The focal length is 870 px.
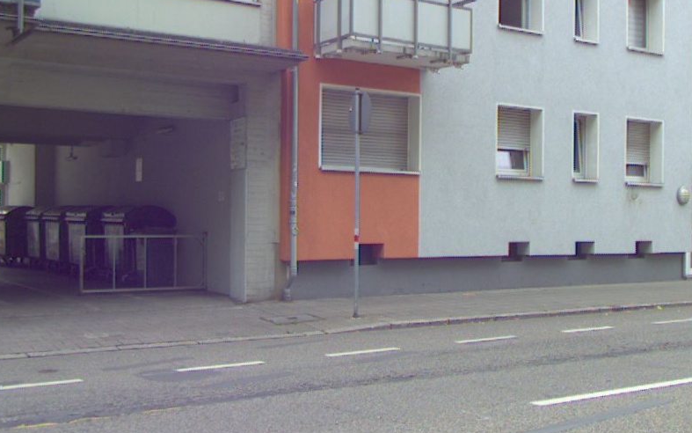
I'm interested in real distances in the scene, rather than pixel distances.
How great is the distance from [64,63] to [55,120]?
484 centimetres

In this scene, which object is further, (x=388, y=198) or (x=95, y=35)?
(x=388, y=198)

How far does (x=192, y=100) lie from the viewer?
44.8 feet

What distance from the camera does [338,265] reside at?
14.7 metres

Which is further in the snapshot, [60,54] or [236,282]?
[236,282]

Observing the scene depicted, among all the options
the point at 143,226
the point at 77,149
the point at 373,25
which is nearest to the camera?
the point at 373,25

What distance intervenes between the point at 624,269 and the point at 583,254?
4.60ft

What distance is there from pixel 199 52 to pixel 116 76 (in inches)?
54.5

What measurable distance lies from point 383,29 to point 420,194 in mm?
3184

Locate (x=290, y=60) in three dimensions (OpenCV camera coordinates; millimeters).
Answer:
(-899, -2393, 13768)

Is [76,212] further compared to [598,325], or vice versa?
[76,212]

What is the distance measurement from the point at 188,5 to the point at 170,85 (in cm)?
125

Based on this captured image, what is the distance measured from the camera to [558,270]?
1797 cm

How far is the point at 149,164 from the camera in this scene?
1693 cm

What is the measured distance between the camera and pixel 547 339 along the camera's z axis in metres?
10.3

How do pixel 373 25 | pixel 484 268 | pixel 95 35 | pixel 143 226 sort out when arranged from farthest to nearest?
pixel 484 268, pixel 143 226, pixel 373 25, pixel 95 35

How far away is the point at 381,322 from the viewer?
39.1 ft

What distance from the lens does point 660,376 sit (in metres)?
8.08

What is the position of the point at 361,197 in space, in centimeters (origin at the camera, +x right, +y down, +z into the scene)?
(24, -32, 1480)

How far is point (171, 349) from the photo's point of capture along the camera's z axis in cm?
923

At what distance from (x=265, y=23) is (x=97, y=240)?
229 inches

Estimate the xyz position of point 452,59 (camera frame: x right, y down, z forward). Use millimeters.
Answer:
(1784, -2562, 14870)

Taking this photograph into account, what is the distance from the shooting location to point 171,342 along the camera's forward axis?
32.0 ft
